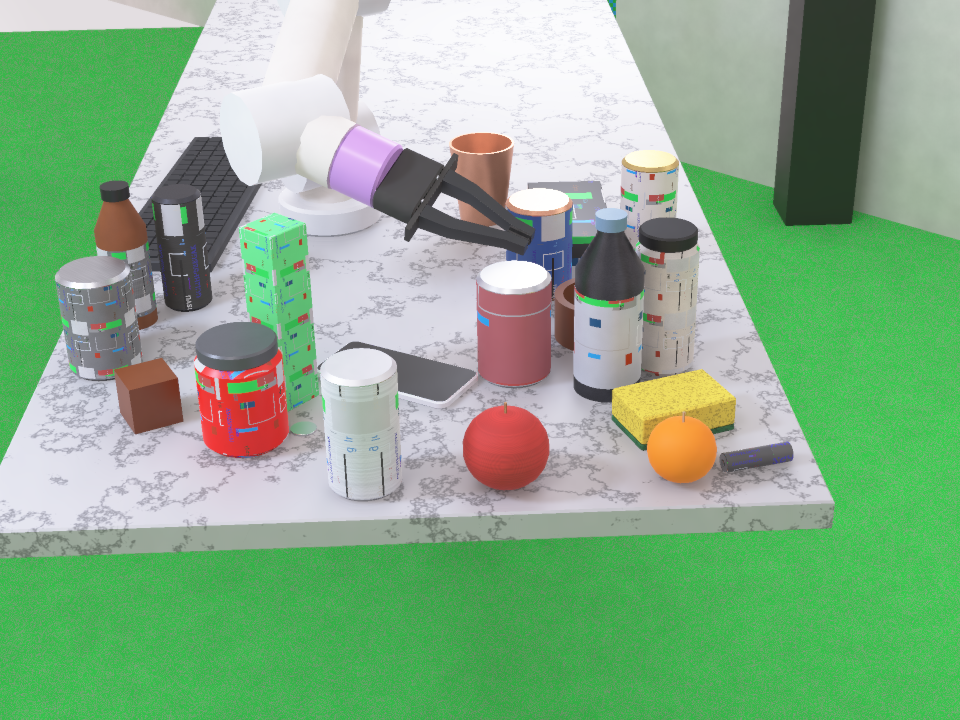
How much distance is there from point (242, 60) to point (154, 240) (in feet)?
2.641

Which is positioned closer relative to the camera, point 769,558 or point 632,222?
point 632,222

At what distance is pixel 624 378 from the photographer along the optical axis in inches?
56.79

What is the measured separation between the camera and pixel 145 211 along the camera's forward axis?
1.866m

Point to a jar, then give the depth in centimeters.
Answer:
(668, 294), 144.7 centimeters

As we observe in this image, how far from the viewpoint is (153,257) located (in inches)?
68.66

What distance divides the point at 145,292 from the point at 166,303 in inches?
2.18

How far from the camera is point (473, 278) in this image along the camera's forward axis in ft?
5.618

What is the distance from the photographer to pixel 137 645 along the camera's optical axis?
7.990 feet

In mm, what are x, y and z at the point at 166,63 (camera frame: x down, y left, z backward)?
(-1074, 1136, -5363)

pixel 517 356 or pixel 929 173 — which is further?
pixel 929 173

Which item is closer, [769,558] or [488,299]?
[488,299]

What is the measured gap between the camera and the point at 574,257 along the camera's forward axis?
173.2cm

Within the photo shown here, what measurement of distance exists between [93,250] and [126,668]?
1.742 meters

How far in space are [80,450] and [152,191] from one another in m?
0.665

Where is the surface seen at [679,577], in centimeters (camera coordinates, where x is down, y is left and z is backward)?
(37.8, -34.7, -257.5)

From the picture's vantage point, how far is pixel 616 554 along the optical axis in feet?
8.657

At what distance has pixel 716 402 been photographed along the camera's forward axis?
54.30 inches
